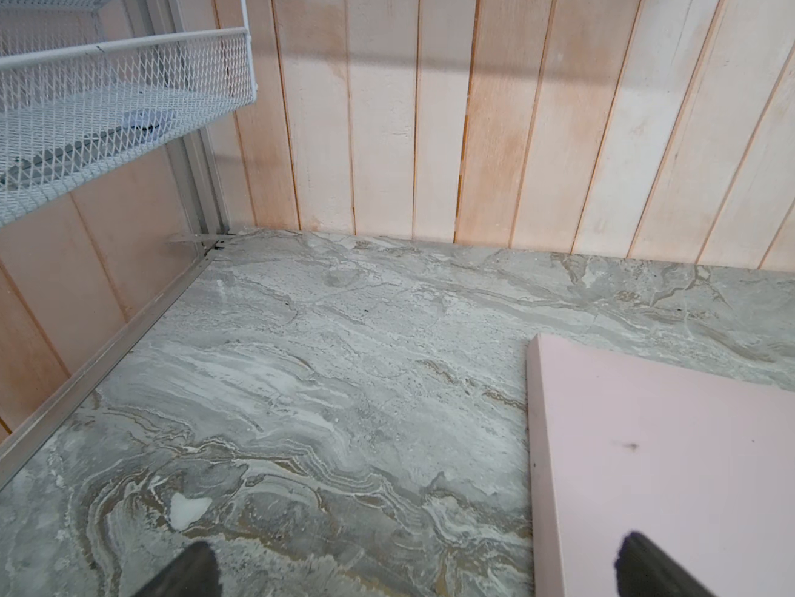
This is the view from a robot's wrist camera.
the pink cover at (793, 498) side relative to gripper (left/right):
Right.
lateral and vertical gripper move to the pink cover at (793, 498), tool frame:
8.4 inches to the right; 3.7 inches down.
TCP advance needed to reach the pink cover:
3.9 inches.
